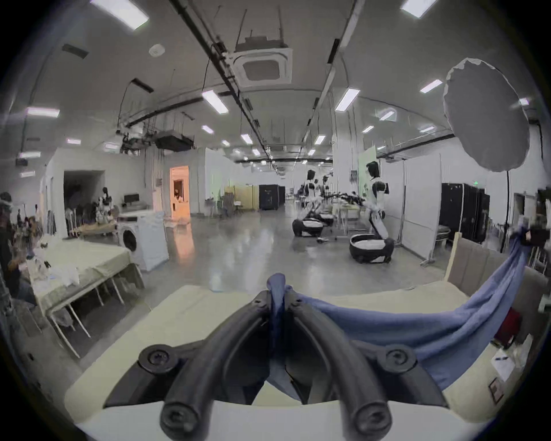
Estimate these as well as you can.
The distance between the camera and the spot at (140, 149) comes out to 17.0 feet.
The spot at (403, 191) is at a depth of 8.6 feet.
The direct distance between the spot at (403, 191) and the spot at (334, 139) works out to 11.7 feet.
